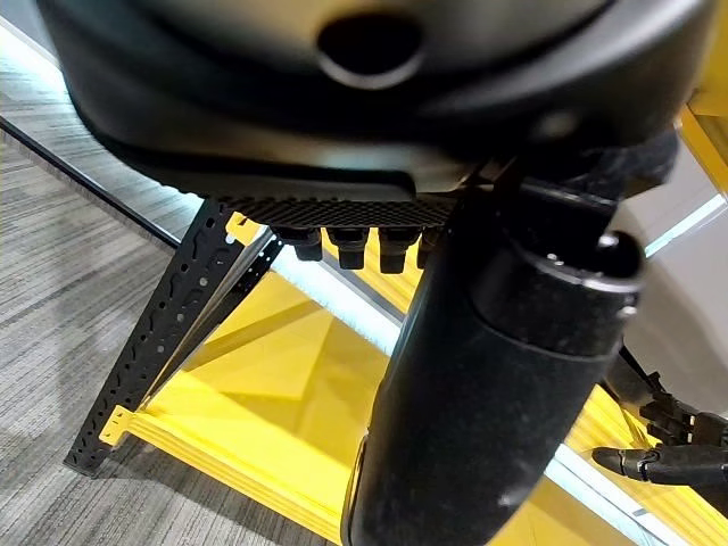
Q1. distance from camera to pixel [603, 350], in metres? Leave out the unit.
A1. 0.06

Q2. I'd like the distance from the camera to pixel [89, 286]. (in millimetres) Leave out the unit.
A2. 703

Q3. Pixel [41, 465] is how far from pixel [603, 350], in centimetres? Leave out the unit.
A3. 71

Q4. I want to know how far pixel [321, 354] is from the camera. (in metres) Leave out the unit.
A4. 0.73

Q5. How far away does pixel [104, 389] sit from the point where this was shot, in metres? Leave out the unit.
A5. 0.44

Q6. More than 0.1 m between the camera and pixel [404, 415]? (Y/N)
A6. N

